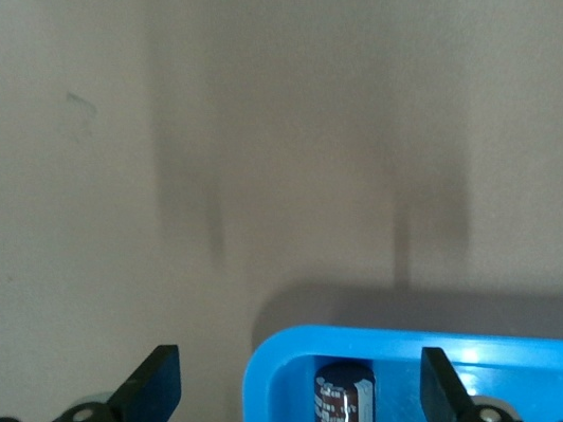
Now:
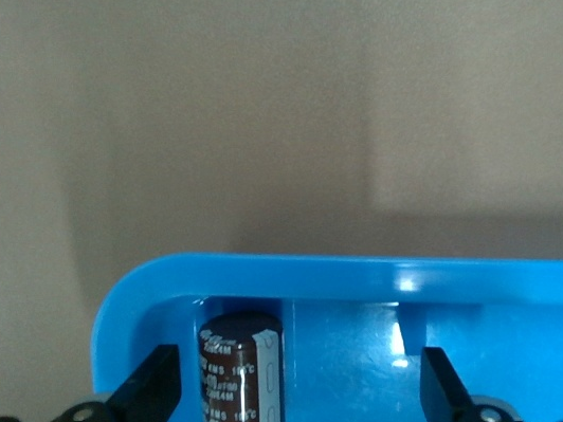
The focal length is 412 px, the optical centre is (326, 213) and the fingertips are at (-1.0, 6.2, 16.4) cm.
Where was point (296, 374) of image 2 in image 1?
[384, 413]
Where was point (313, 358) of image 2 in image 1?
[396, 401]
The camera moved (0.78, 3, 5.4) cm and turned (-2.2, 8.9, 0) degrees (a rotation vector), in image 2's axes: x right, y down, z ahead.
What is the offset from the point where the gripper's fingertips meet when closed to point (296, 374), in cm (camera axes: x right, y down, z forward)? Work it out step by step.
Same point in image 1: (384, 413)
Lens distortion: small, but the shift is too small to rely on once the turn is undone
Estimated depth ≈ 16.2 cm
Right of the camera = (x − centre x) × depth / focal length = (296 − 326) × 16.2 / 412 = -1.2 cm
Down from the camera = (y − centre y) × depth / focal length = (374 − 213) × 16.2 / 412 = 6.3 cm
From the fingertips = (right, down, depth) − fingertips = (-1.2, 6.3, 16.2) − (-1.0, 6.2, 16.4) = (-0.2, 0.1, -0.2) cm
Between the fingers? yes
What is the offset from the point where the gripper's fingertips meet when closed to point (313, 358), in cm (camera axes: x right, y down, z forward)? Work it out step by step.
Same point in image 1: (396, 401)
Lens distortion: small, but the shift is too small to rely on once the turn is undone
Estimated depth ≈ 16.1 cm
Right of the camera = (x − centre x) × depth / focal length = (313 − 326) × 16.1 / 412 = -0.5 cm
Down from the camera = (y − centre y) × depth / focal length = (358 − 213) × 16.1 / 412 = 5.7 cm
From the fingertips = (right, down, depth) − fingertips = (-0.5, 5.7, 16.1) − (-1.0, 6.2, 16.4) = (0.5, -0.5, -0.3) cm
Between the fingers? yes
